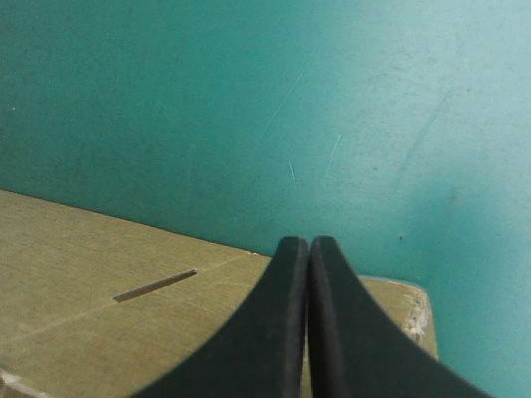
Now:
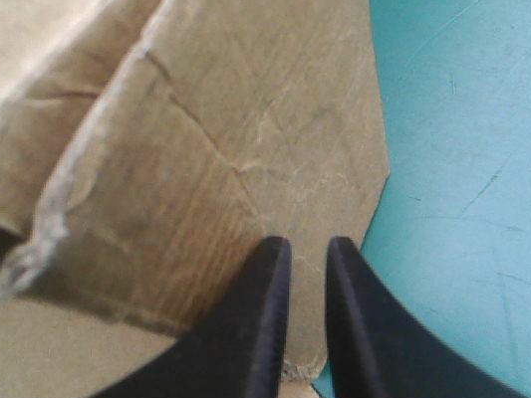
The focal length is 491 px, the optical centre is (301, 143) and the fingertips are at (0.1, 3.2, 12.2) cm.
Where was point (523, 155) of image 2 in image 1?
[355, 224]
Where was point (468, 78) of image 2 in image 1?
[302, 165]
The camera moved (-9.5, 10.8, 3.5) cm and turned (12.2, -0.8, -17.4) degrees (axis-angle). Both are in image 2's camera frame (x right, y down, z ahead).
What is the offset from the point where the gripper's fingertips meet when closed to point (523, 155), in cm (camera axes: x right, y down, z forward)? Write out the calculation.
Same point in image 1: (355, 224)
Lens distortion: small
Without the rotation = (355, 224) rotated by (-12.2, 0.8, 17.4) degrees = (321, 350)
Disparity in x = 321 - 523 = -202 px
Pixels from centre = 321 - 301 = 20 px
Depth = (focal length · move right - pixels from centre · move ahead) / disparity = (491 · (-9.5) - 20 · 3.5) / (-202) = (-4664.5 - 70) / (-202) = -4734.5 / (-202) = 23.4 cm
Right of the camera = (x - centre x) · depth / focal length = (523 - 301) · 23.4 / 491 = 10.6 cm
Down from the camera = (y - centre y) · depth / focal length = (155 - 143) · 23.4 / 491 = 0.6 cm
Offset = (right, down, depth) - fingertips = (10.6, 0.6, 23.4) - (0.1, 3.2, 12.2) = (10.5, -2.6, 11.2) cm
Between the fingers? no
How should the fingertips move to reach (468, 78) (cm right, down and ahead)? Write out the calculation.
Same point in image 1: (302, 165)
Lens distortion: small
Without the rotation = (302, 165) rotated by (-12.2, 0.8, 17.4) degrees = (286, 271)
Disparity in y = 271 - 78 = 193 px
Pixels from centre = 271 - 143 = 128 px
Depth = (focal length · move down - pixels from centre · move ahead) / disparity = (491 · 10.8 - 128 · 3.5) / 193 = (5302.8 - 448) / 193 = 4854.8 / 193 = 25.2 cm
Right of the camera = (x - centre x) · depth / focal length = (468 - 301) · 25.2 / 491 = 8.6 cm
Down from the camera = (y - centre y) · depth / focal length = (78 - 143) · 25.2 / 491 = -3.3 cm
Offset = (right, down, depth) - fingertips = (8.6, -3.3, 25.2) - (0.1, 3.2, 12.2) = (8.5, -6.5, 13.0) cm
Between the fingers? no
